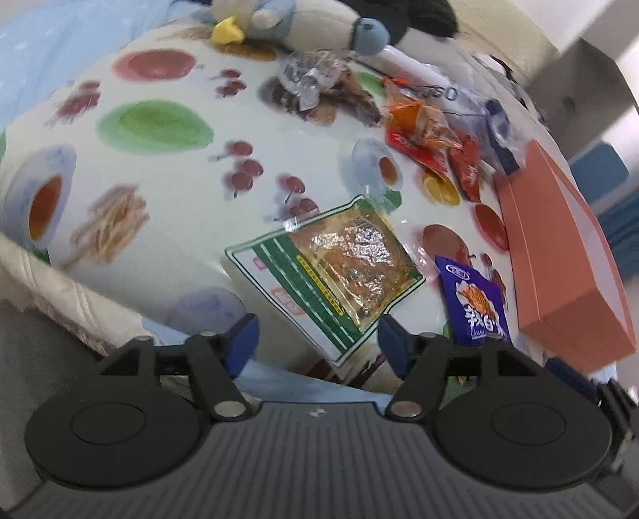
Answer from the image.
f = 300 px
Point (129, 167) further away than point (451, 187)? Reply YES or NO. NO
What depth would a depth sensor at the camera report for point (484, 310)? (in cm) about 25.9 centimetres
What's the depth to point (425, 237)? (in cm) about 30.1 centimetres
